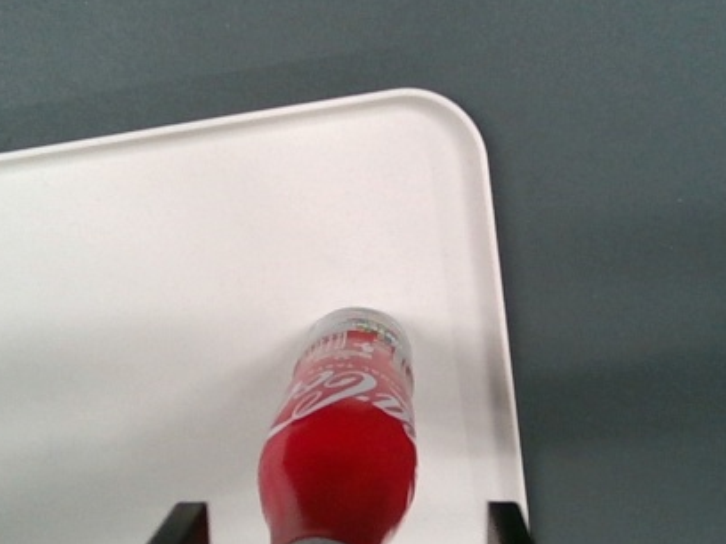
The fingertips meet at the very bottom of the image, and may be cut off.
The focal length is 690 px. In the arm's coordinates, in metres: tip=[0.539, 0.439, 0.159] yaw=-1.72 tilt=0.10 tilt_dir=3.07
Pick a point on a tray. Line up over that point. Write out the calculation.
Tray: pixel (38, 329)
Going straight down, the gripper lands at: (348, 439)
Offset right in the image ≈ -0.153 m
Offset up in the image ≈ 0.002 m
Image right, in the arm's axes = (cos(yaw), sin(yaw)) = (cos(-1.72), sin(-1.72)) = (-0.149, -0.989)
Image up, in the arm's axes = (-sin(yaw), cos(yaw)) = (0.989, -0.149)
Move = offset right · image right + offset up · image up = -0.153 · (-0.149, -0.989) + 0.002 · (0.989, -0.149) = (0.025, 0.151) m
New position = tip + move = (0.539, 0.439) + (0.025, 0.151) = (0.564, 0.590) m
Distance to move = √(0.025² + 0.151²) = 0.153 m
Lined up already (within 0.02 m)? 0.153 ≥ 0.02, so no
